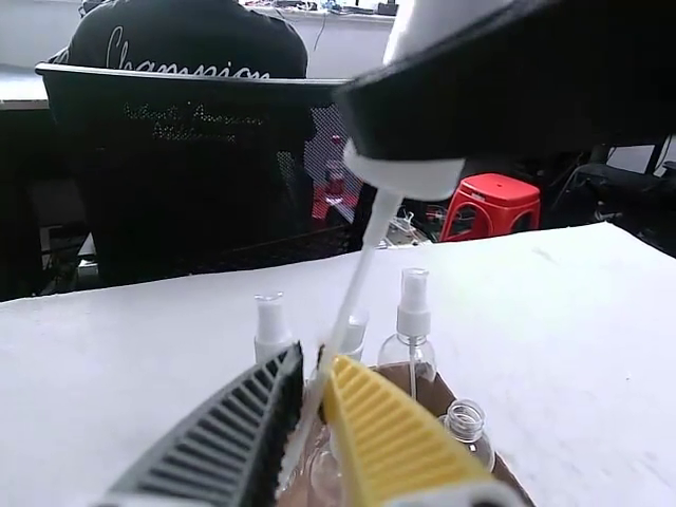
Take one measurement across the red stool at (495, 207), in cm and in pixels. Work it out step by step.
Physical size ≈ 33.1 cm
Edges: (448, 207), (540, 207)
Size in pixels = 540 − 448 = 92 px
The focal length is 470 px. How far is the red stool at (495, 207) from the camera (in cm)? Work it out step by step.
Depth = focal length × physical size / size in pixels = 470 × 33.1 / 92 = 169.1 cm
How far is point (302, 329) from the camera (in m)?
0.489
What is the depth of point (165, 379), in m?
0.416
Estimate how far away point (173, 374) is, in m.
0.423
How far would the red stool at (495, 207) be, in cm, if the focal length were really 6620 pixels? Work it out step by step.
Depth = focal length × physical size / size in pixels = 6620 × 33.1 / 92 = 2381.8 cm
